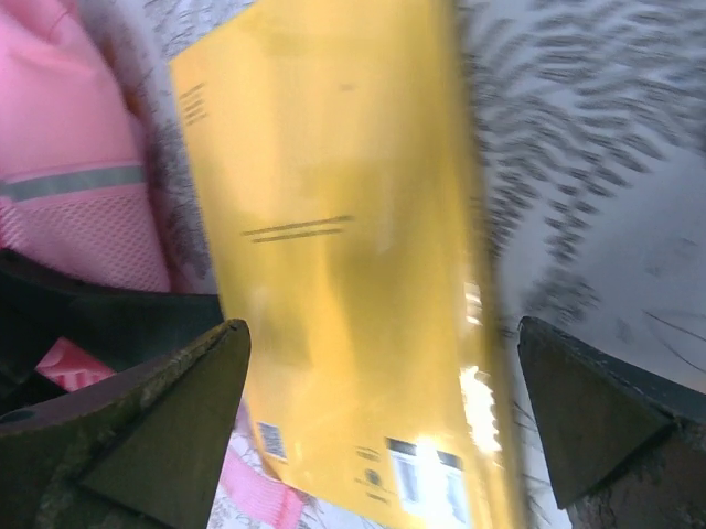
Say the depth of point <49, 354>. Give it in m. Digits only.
0.242
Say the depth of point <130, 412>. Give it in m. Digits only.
0.085
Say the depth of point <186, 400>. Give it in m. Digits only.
0.107
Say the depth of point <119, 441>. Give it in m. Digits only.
0.081
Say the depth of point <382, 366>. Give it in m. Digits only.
0.176
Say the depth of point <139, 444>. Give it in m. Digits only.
0.087
